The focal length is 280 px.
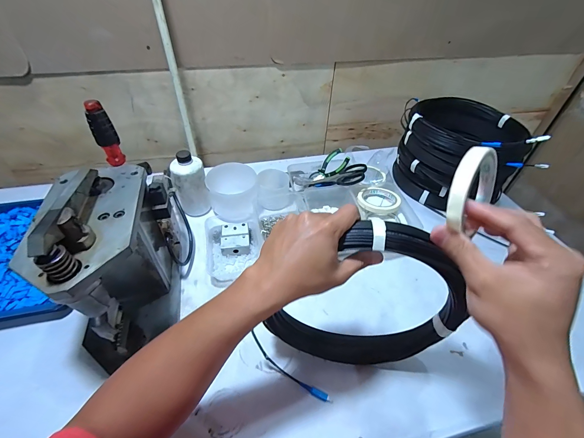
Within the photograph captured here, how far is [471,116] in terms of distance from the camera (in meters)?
0.74

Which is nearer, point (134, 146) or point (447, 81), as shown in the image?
point (134, 146)

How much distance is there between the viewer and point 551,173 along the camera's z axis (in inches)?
46.46

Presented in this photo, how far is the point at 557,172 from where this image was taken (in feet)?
3.80

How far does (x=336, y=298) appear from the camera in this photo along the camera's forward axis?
0.56 m

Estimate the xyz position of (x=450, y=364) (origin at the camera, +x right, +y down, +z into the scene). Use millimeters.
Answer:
(263, 240, 462)

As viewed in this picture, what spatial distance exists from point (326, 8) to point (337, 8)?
0.03 meters

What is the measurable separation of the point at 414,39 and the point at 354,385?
3.153 ft

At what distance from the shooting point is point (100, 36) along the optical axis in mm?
784

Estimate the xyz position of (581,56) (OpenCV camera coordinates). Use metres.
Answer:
(1.063, -0.595, 1.026)

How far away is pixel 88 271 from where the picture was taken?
13.05 inches

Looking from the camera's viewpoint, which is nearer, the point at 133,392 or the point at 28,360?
the point at 133,392

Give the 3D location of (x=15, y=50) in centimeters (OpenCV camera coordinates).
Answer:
(-70.2, -42.7, 70.9)

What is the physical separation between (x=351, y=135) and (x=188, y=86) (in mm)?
580

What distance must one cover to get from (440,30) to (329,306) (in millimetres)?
897

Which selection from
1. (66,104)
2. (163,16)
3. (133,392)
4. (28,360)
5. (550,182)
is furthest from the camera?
(550,182)

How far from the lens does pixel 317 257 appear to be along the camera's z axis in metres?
0.29

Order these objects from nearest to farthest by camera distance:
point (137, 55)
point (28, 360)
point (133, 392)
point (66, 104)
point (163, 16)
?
1. point (133, 392)
2. point (28, 360)
3. point (163, 16)
4. point (66, 104)
5. point (137, 55)

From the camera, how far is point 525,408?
0.22 meters

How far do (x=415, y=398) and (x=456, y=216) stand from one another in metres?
0.34

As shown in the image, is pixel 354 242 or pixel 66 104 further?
pixel 66 104

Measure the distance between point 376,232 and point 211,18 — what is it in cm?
71.9

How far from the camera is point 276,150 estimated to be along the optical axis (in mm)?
1024
